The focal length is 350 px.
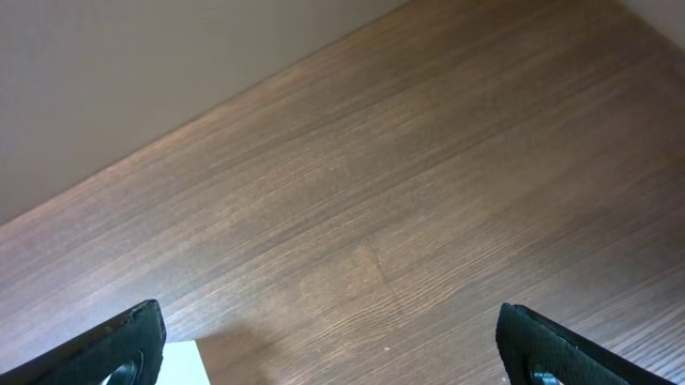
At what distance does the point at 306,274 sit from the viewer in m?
0.414

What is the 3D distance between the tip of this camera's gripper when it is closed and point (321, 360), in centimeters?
32.1

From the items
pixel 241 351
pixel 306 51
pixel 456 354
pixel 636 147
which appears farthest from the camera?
pixel 306 51

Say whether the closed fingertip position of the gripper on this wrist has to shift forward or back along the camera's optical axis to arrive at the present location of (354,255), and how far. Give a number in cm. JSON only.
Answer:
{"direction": "forward", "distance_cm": 32.0}

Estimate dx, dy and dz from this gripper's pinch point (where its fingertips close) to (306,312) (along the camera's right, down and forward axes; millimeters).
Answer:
(-37, 105, 303)

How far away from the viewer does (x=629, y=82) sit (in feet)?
1.477

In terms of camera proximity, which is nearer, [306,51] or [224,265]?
[224,265]

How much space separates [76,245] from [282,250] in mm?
287

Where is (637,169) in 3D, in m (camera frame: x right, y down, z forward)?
(0.355, -0.026, 0.409)

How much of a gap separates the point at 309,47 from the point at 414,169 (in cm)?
24.7

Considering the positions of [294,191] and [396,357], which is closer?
[396,357]

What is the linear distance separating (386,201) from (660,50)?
1.386 feet

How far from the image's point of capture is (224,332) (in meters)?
0.401

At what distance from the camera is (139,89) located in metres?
0.432

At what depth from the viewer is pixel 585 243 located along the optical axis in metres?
0.387

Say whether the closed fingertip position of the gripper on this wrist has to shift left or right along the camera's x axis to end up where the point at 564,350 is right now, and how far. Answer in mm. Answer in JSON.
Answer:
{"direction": "right", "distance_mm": 46}

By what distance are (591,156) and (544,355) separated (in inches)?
17.37

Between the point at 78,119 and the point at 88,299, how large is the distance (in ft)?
0.744

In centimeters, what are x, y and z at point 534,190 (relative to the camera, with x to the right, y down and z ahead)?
(23.5, 0.0, 41.5)

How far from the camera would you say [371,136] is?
0.469 m

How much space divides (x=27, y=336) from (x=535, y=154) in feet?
2.207

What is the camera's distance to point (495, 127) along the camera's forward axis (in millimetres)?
451

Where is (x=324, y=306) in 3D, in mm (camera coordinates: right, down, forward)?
(-17, 132, 398)

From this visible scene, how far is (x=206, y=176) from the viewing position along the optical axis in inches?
18.80

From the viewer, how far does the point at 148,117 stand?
0.471m

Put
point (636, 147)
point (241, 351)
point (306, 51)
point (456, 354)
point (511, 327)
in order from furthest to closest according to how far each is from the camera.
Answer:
1. point (306, 51)
2. point (636, 147)
3. point (241, 351)
4. point (456, 354)
5. point (511, 327)
